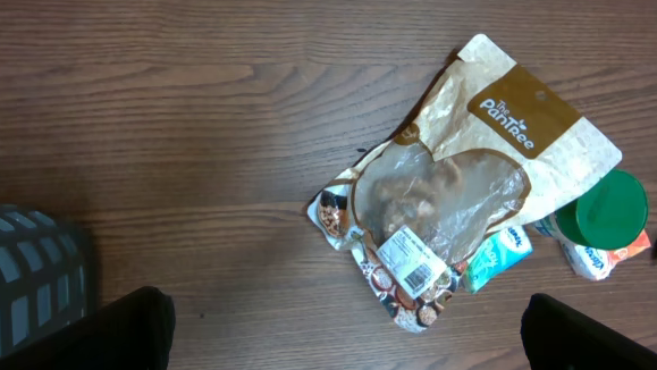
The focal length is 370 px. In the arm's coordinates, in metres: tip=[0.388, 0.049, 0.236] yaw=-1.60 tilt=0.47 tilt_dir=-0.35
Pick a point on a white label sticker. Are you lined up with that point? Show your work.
White label sticker: pixel (415, 267)
Going straight down, the gripper lands at: (302, 214)
Gap right in the image ≈ 0.087 m
Gap up in the image ≈ -0.036 m
Image right, in the arm's axes = (cos(yaw), sin(yaw)) = (cos(-1.60), sin(-1.60)) = (-0.029, -1.000)
Image up, in the arm's axes = (-sin(yaw), cos(yaw)) = (1.000, -0.029)
Move = gap right × image right + gap up × image up = 0.087 × (-0.029, -1.000) + (-0.036) × (1.000, -0.029) = (-0.039, -0.086) m
Goal = tip + move = (0.388, 0.049) + (-0.039, -0.086) = (0.349, -0.037) m
Length of the move = √((-0.039)² + (-0.086)²) = 0.094 m
Lined up (within 0.02 m)? 0.094 ≥ 0.02, so no
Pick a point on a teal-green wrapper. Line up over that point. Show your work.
Teal-green wrapper: pixel (504, 250)
Going straight down, the gripper lands at: (302, 214)
Gap right in the image ≈ 0.181 m
Gap up in the image ≈ -0.032 m
Image right, in the arm's axes = (cos(yaw), sin(yaw)) = (cos(-1.60), sin(-1.60)) = (-0.029, -1.000)
Image up, in the arm's axes = (-sin(yaw), cos(yaw)) = (1.000, -0.029)
Move = gap right × image right + gap up × image up = 0.181 × (-0.029, -1.000) + (-0.032) × (1.000, -0.029) = (-0.037, -0.180) m
Goal = tip + move = (0.388, 0.049) + (-0.037, -0.180) = (0.351, -0.131) m
Length of the move = √((-0.037)² + (-0.180)²) = 0.184 m
Lined up before moving (within 0.02 m)? 0.184 ≥ 0.02, so no
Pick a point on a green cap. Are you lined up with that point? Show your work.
Green cap: pixel (601, 219)
Going straight down, the gripper lands at: (302, 214)
Gap right in the image ≈ 0.231 m
Gap up in the image ≈ 0.002 m
Image right, in the arm's axes = (cos(yaw), sin(yaw)) = (cos(-1.60), sin(-1.60)) = (-0.029, -1.000)
Image up, in the arm's axes = (-sin(yaw), cos(yaw)) = (1.000, -0.029)
Move = gap right × image right + gap up × image up = 0.231 × (-0.029, -1.000) + 0.002 × (1.000, -0.029) = (-0.005, -0.231) m
Goal = tip + move = (0.388, 0.049) + (-0.005, -0.231) = (0.383, -0.182) m
Length of the move = √((-0.005)² + (-0.231)²) = 0.231 m
Lined up (within 0.02 m)? 0.231 ≥ 0.02, so no
